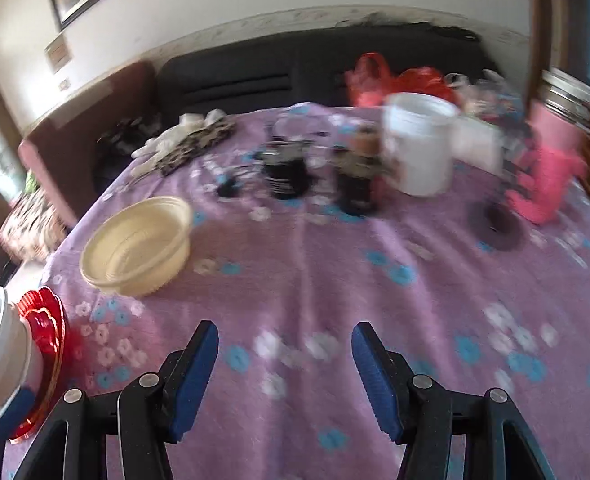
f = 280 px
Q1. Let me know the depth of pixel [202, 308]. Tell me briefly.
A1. Approximately 24.9 centimetres.

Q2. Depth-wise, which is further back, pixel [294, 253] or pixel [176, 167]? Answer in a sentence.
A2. I'd go with pixel [176, 167].

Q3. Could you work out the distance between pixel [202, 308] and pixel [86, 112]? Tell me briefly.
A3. approx 138.3 centimetres

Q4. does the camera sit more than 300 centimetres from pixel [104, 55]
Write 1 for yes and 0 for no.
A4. 0

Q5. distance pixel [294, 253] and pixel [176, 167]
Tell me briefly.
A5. Around 30.7 centimetres, point to point.

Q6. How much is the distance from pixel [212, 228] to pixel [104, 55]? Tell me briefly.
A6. Estimated: 209.2 centimetres.

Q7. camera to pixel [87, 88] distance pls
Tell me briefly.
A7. 99.4 centimetres, roughly.

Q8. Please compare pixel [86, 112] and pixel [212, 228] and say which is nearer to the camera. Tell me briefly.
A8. Pixel [212, 228].

